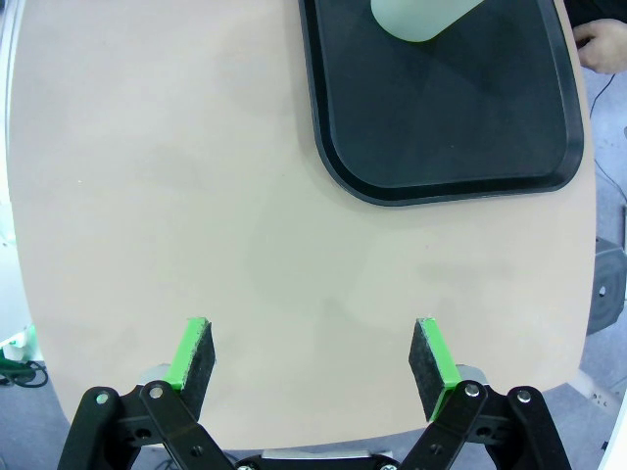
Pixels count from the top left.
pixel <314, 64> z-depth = 25.6 centimeters
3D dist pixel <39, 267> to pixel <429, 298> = 37.9 centimeters
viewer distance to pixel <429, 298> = 30.2 centimeters
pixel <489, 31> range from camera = 26.1 centimeters
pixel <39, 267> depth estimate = 27.7 centimeters
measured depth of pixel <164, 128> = 26.7 centimeters
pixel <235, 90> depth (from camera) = 26.6 centimeters
